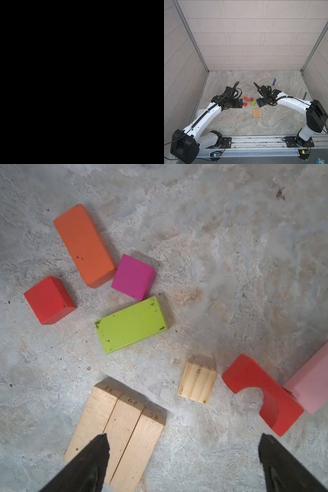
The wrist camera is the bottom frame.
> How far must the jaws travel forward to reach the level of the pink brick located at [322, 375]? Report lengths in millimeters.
approximately 70mm
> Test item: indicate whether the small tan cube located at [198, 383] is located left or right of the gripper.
right
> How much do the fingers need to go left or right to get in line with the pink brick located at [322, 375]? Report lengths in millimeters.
126mm to the right
